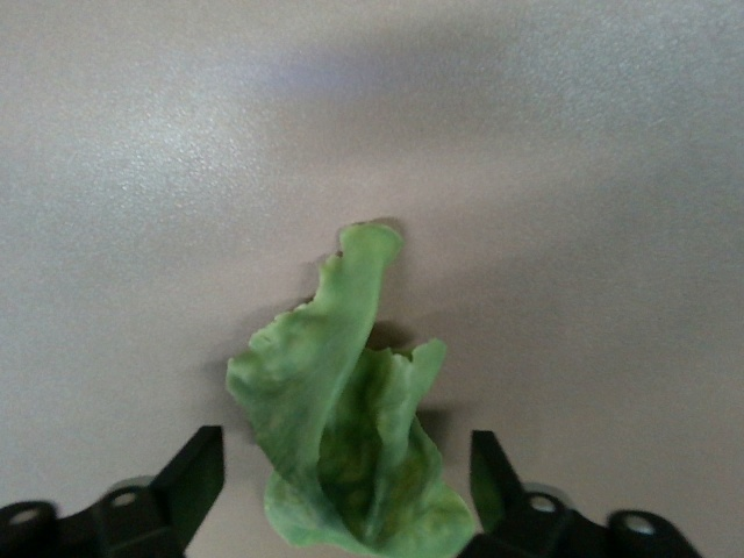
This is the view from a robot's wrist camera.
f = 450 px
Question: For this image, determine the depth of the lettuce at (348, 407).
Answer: 5.2 inches.

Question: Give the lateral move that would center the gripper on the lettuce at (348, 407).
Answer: Right 0.1 inches.

